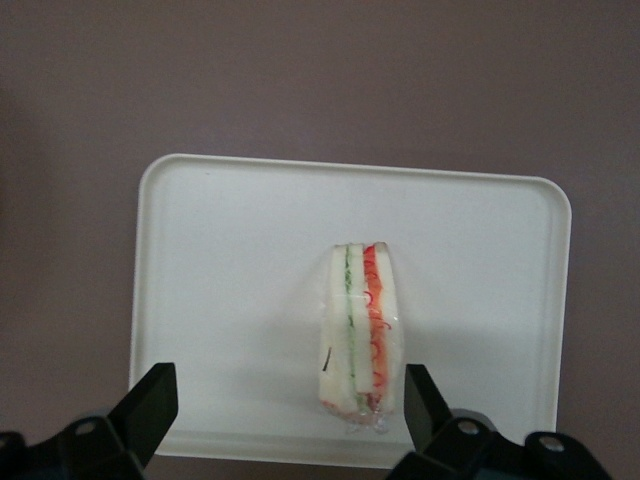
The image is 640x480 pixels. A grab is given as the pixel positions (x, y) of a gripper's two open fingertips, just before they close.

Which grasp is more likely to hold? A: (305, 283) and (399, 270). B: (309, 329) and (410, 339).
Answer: B

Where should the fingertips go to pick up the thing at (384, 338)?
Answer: [[309, 328], [409, 331]]

